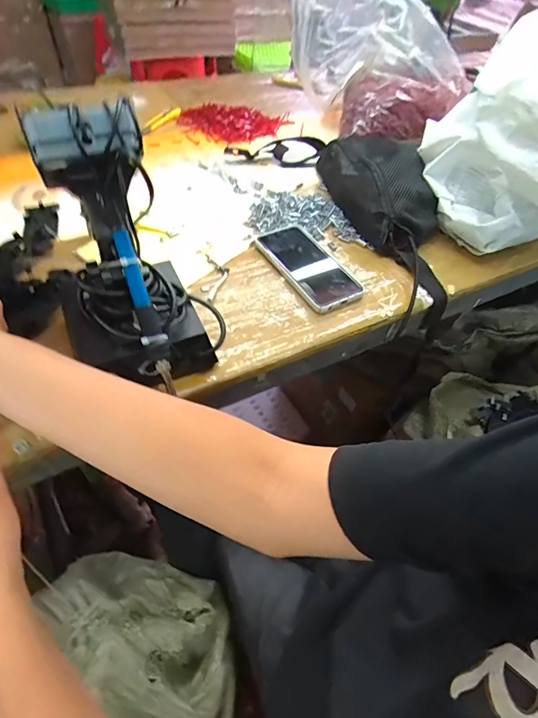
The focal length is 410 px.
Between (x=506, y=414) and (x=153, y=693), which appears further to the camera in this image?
(x=506, y=414)

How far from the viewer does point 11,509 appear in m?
0.290

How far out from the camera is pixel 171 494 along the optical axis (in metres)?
0.260

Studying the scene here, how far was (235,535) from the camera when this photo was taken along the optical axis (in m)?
0.258

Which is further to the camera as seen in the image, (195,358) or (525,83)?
(525,83)

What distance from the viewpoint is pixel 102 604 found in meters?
0.523

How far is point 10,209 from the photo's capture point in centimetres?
60.1

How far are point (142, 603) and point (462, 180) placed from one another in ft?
2.511

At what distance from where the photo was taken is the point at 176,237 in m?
0.587

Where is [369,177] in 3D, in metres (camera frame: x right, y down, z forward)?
(0.147, -0.265, 0.598)

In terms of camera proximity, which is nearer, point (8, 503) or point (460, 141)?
point (8, 503)

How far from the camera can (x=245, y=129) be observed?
0.820 meters

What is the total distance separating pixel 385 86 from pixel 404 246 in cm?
39.7

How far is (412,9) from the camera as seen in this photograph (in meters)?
0.716

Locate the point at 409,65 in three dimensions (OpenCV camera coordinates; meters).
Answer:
(0.250, -0.520, 0.723)

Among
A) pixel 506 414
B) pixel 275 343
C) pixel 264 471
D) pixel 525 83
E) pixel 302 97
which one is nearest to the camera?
pixel 264 471

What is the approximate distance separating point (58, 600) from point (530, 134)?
819mm

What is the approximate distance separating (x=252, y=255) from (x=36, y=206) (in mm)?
332

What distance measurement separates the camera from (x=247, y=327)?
1.631 ft

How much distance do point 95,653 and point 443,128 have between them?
0.861m

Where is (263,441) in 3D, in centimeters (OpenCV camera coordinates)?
(-0.4, 5.3, 26.0)

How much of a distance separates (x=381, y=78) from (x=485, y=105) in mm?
302

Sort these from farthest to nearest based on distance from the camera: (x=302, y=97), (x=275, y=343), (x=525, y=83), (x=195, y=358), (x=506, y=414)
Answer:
(x=302, y=97) → (x=506, y=414) → (x=525, y=83) → (x=275, y=343) → (x=195, y=358)
